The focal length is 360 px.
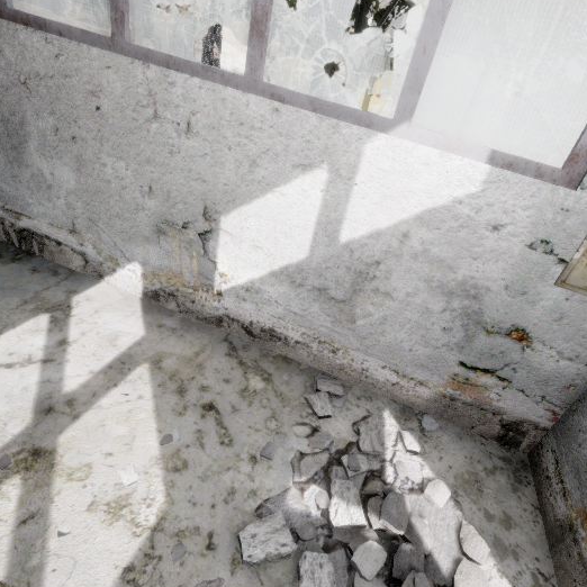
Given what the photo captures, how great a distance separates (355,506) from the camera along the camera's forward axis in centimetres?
286

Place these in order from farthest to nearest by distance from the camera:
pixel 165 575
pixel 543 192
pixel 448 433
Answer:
pixel 448 433 > pixel 543 192 > pixel 165 575

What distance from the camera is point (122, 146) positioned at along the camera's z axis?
12.4ft

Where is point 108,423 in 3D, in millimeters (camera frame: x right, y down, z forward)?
(-1560, 1105, 3206)

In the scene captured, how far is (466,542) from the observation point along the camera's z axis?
278 centimetres

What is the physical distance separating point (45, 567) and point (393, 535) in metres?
2.36

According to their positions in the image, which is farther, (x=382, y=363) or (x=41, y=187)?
(x=41, y=187)

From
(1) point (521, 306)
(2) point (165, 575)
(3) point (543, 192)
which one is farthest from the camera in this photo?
(1) point (521, 306)

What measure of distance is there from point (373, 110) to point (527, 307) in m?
23.3

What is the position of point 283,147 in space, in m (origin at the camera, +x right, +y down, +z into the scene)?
(-0.07, -1.29, 3.17)

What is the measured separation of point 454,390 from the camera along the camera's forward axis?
3670mm

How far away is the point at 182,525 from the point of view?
8.68 ft

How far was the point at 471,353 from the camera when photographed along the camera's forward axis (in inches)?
134

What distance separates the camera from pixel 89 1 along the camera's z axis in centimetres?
1656

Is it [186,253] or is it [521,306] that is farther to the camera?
[186,253]

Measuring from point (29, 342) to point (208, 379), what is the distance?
70.3 inches

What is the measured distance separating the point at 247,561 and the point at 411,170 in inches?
123

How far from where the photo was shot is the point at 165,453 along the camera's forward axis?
306 centimetres

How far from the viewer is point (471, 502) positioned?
3.15m

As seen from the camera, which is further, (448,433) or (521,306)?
(448,433)

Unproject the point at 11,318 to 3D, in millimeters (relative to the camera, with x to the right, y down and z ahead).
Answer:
(-2929, 261, 4010)

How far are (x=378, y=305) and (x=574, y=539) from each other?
242 centimetres

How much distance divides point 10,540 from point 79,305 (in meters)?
2.50
